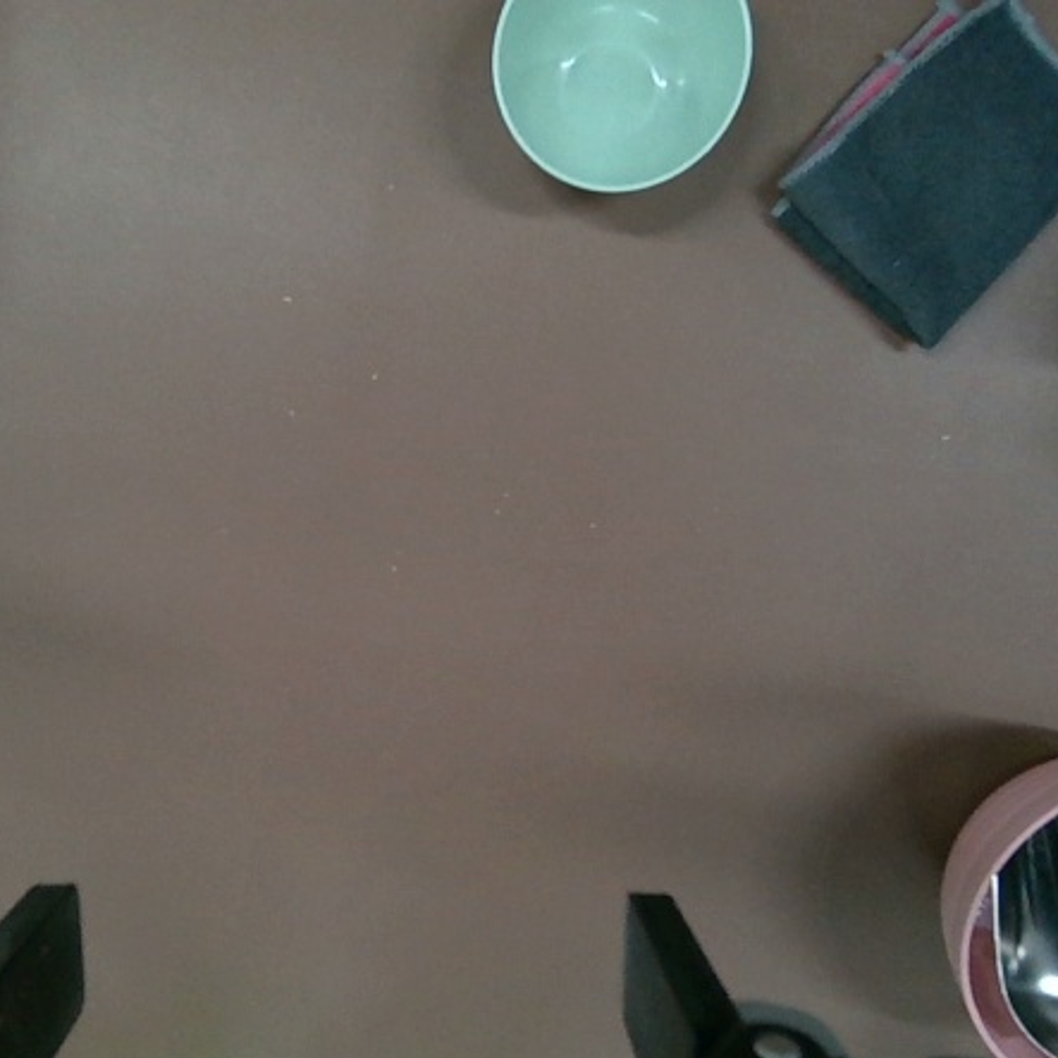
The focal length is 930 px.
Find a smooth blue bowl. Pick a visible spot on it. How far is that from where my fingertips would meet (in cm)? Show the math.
Where the fingertips would meet: at (360, 913), depth ≈ 16.4 cm
Smooth blue bowl: at (614, 89), depth ≈ 47.2 cm
Forward = object depth - fingertip depth = 47.2 - 16.4 = 30.8 cm
Right of the fingertips ≈ 11.0 cm
Down from the fingertips ≈ -31.1 cm
Straight-line distance = √(forward² + right² + down²) = √(30.8² + 11.0² + (-31.1)²) = 45.1 cm
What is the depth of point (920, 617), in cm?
52.5
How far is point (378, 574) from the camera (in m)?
0.550
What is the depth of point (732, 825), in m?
0.562
